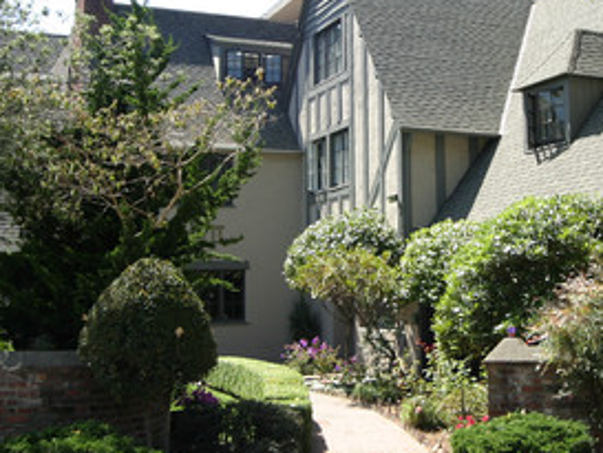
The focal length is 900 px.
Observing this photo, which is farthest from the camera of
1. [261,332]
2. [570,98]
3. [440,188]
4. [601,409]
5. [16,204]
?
[261,332]

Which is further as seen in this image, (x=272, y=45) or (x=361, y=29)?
(x=272, y=45)

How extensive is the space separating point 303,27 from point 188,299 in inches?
633

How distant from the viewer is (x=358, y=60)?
2082 centimetres

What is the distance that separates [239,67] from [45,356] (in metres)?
17.7

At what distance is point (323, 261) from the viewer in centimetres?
1693

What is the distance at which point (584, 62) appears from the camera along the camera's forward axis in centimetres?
1595

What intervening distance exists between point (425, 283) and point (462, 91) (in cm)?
564

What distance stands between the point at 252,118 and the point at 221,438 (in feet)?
14.2

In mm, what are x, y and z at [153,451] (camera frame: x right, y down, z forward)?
(-1289, 2005, 8231)

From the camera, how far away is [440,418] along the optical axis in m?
12.5

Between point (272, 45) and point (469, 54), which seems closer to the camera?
point (469, 54)

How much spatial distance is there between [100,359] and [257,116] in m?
4.19

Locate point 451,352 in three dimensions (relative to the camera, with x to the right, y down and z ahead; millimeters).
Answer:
(2238, 1866, 13136)

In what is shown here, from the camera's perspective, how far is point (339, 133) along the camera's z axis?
22204mm

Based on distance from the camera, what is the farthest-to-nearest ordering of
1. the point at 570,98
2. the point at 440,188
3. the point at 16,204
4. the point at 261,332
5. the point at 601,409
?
1. the point at 261,332
2. the point at 440,188
3. the point at 570,98
4. the point at 16,204
5. the point at 601,409

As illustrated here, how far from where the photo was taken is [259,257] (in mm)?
23706

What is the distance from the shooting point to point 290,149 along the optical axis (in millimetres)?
24094

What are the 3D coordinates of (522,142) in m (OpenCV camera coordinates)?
(4.44, -1.69, 17.62)

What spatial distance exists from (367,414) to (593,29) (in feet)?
29.3

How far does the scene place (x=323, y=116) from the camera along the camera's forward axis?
2272 cm

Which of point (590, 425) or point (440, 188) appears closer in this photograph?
point (590, 425)

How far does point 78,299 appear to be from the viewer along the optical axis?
10.4 metres
